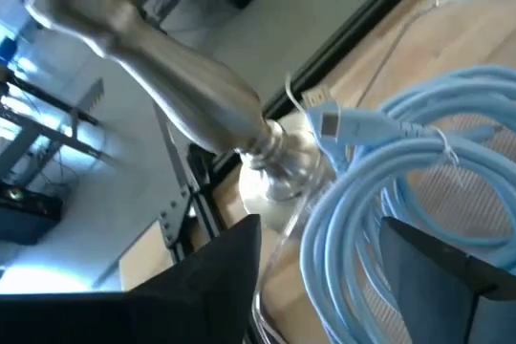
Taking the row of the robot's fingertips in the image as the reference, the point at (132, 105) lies above it.
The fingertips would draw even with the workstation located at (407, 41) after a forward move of 26.9 centimeters.
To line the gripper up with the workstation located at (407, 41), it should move 11.4 centimeters right and 7.8 centimeters up.
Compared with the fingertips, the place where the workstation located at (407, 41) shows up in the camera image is higher.
